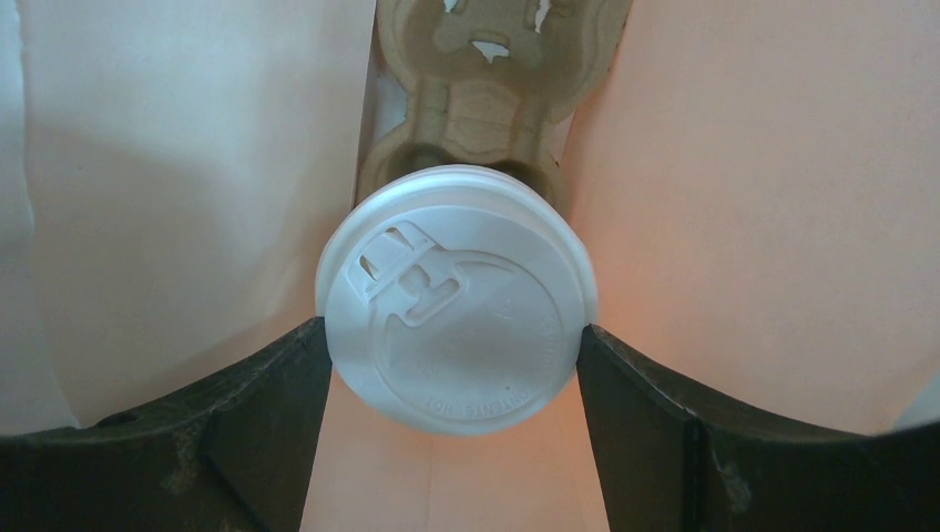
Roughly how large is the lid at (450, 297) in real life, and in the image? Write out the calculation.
True size ≈ 7.8 cm
Opposite edges: (359, 206), (551, 398)
Apparent size = √((551 − 359)² + (398 − 206)²) = 272 px
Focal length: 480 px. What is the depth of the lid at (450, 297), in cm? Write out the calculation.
Depth = focal length × true size ÷ apparent size = 480 × 7.8 ÷ 272 = 13.8 cm
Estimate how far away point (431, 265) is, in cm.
12.8
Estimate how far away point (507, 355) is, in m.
0.137
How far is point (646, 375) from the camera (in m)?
0.097
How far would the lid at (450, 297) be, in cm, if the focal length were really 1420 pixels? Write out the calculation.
Depth = focal length × true size ÷ apparent size = 1420 × 7.8 ÷ 272 = 40.7 cm
